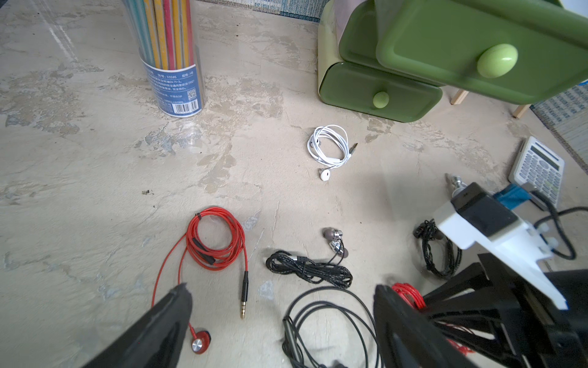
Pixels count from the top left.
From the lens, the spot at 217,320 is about 19.3 centimeters away.
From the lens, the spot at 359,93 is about 33.7 centimeters away.
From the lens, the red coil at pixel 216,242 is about 22.4 centimeters away.
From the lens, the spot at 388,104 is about 34.7 centimeters away.
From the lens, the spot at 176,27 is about 19.9 centimeters away.
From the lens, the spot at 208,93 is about 31.8 centimeters away.
